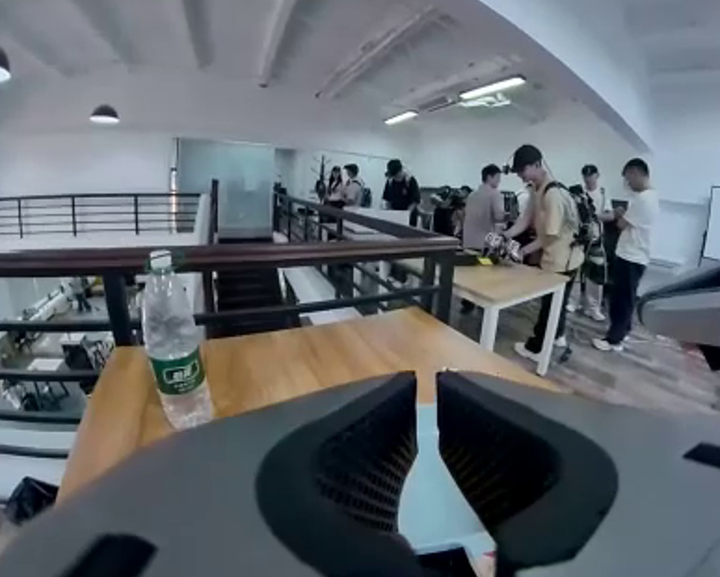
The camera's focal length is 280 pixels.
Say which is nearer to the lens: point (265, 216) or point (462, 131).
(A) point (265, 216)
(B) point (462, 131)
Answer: B
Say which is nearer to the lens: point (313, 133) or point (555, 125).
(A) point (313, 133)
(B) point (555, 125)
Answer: B
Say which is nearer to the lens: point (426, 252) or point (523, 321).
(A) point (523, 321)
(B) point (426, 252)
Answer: B
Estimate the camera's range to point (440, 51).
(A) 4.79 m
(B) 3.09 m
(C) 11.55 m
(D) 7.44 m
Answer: B
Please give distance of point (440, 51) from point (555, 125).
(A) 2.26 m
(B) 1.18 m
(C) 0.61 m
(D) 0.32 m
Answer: A
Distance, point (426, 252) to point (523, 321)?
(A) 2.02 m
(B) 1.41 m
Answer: A
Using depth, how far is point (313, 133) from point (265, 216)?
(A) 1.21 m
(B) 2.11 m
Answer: B
